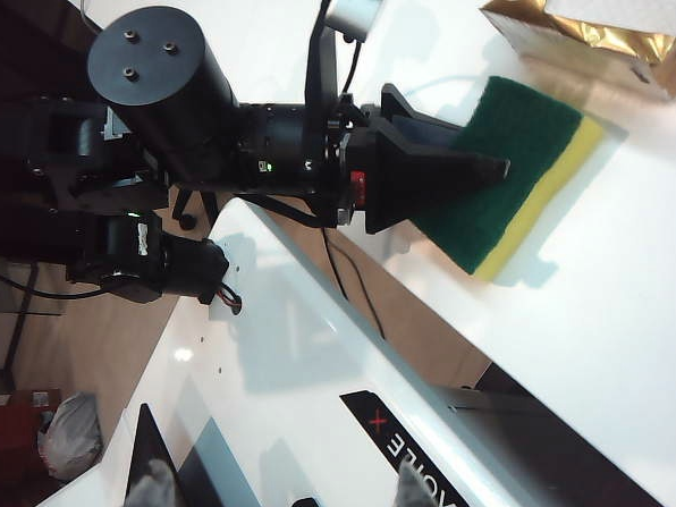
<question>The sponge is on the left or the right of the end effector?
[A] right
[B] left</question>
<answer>[A] right</answer>
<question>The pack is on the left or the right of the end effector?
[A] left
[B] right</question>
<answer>[B] right</answer>
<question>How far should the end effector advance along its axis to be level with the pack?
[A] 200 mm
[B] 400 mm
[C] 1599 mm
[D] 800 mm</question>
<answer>[A] 200 mm</answer>
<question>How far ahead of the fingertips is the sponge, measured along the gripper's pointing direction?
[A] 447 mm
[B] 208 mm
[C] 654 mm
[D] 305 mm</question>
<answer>[B] 208 mm</answer>
